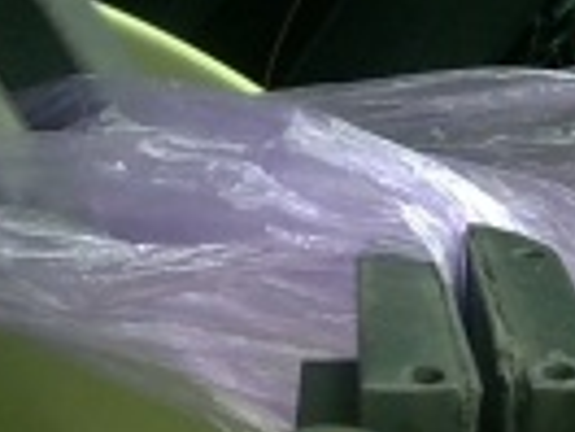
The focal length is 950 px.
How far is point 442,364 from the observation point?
79mm

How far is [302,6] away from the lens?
1655mm

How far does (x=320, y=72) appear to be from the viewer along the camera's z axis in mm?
1707

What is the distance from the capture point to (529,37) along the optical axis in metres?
1.998

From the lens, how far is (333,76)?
170.3cm

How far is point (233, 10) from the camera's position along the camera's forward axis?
1.700 m
